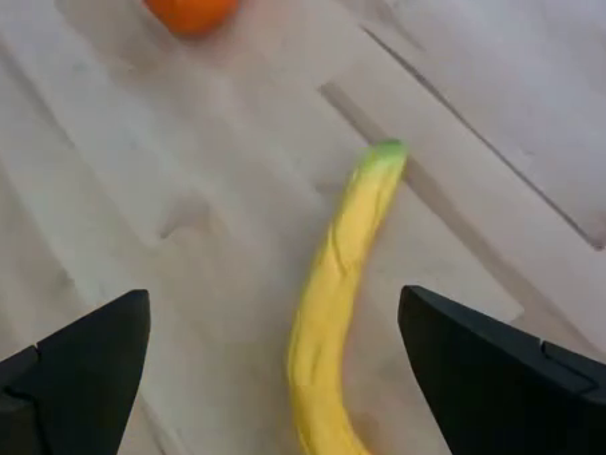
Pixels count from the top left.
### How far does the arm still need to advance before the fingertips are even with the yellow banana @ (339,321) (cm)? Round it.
Close to 7 centimetres.

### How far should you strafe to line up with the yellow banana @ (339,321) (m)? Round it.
Around 0.03 metres to the right.

